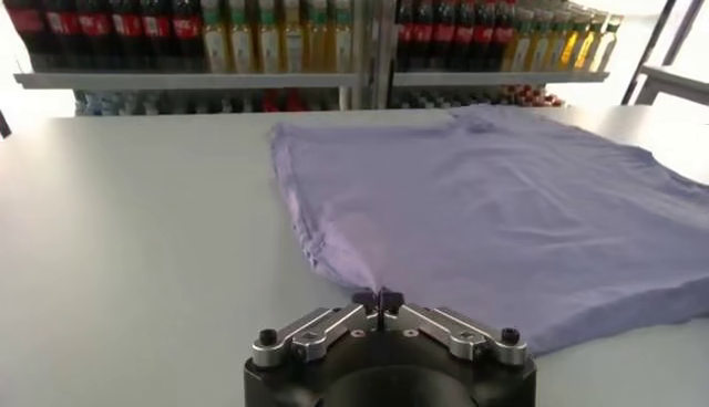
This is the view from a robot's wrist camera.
The segment joining the point at (18, 65) and the fabric at (499, 209) has a length of 122.3cm.
In this image, the depth of the point at (124, 189) is roughly 40.1cm.
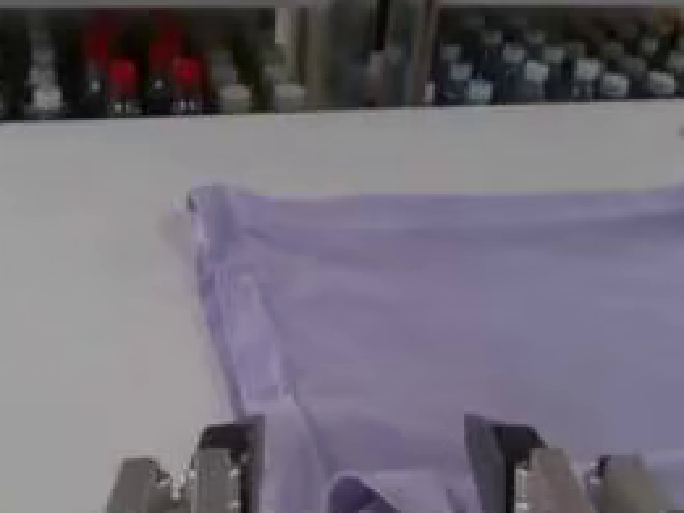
The segment joining the point at (305, 181) and the shirt at (659, 315) has a length of 17.8cm.
In this image, the depth of the shirt at (659, 315) is roughly 38.0cm.
